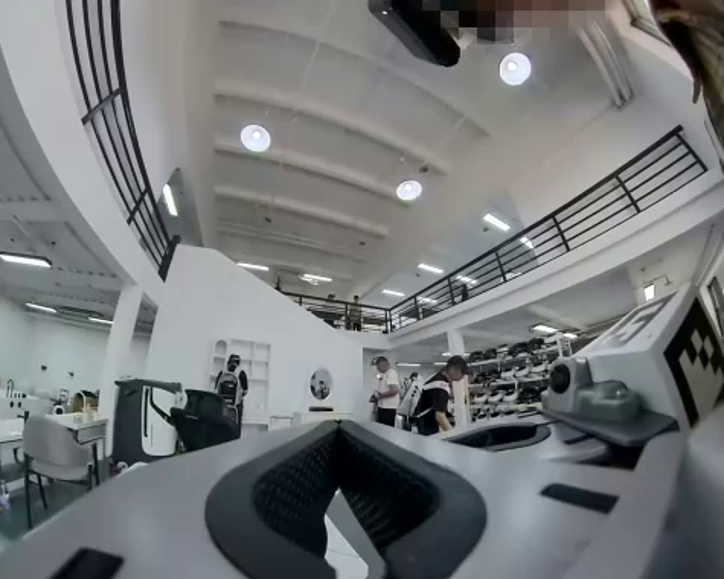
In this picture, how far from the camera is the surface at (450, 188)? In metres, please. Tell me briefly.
5.57 metres from the camera.
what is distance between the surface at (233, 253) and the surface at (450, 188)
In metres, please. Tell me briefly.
About 7.35 metres, straight-line.
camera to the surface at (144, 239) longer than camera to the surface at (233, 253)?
no
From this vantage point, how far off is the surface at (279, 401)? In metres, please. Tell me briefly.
It's about 3.29 metres away.
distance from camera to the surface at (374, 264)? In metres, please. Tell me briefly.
8.45 metres from the camera.
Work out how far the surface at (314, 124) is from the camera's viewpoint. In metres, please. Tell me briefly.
Maybe 4.35 metres.
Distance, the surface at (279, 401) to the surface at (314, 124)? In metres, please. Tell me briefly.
Around 5.49 metres.
